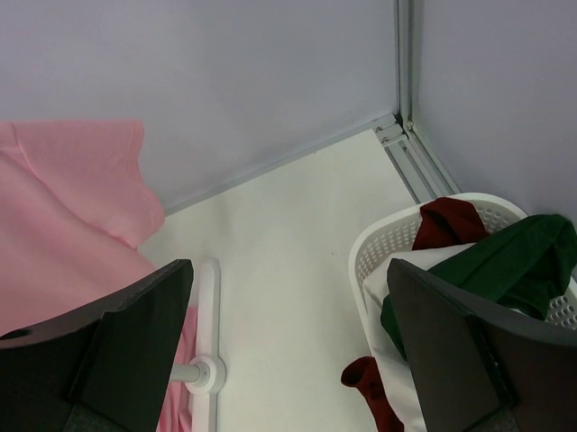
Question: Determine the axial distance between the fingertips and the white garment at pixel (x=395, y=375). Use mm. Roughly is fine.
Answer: 36 millimeters

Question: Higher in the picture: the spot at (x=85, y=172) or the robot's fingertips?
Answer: the spot at (x=85, y=172)

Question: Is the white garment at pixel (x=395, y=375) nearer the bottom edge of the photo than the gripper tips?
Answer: yes

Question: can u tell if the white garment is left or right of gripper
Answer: right

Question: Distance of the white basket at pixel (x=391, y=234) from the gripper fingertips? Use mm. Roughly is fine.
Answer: 385 millimeters

